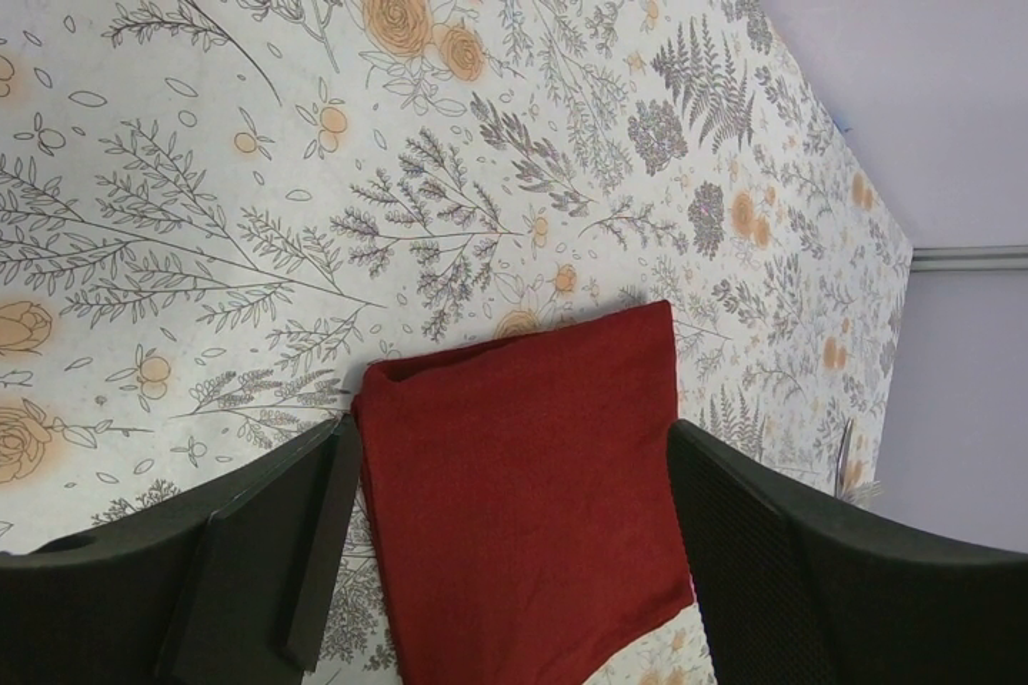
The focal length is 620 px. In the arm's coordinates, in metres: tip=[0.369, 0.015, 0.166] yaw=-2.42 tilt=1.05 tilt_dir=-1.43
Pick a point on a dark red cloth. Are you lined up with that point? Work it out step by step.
Dark red cloth: pixel (511, 427)
Where the gripper would land if lowered straight down: (261, 377)
Offset right in the image ~ 0.138 m
Offset up in the image ~ -0.038 m
Image right, in the arm's axes = (cos(yaw), sin(yaw)) = (cos(-2.42), sin(-2.42)) = (-0.751, -0.661)
Image up, in the arm's axes = (-sin(yaw), cos(yaw)) = (0.661, -0.751)
Move = offset right * image right + offset up * image up = 0.138 * (-0.751, -0.661) + (-0.038) * (0.661, -0.751) = (-0.129, -0.063) m
New position = tip + move = (0.369, 0.015) + (-0.129, -0.063) = (0.240, -0.048) m
Distance to move = sqrt((-0.129)**2 + (-0.063)**2) = 0.144 m
Lined up (within 0.02 m)? 0.144 >= 0.02, so no
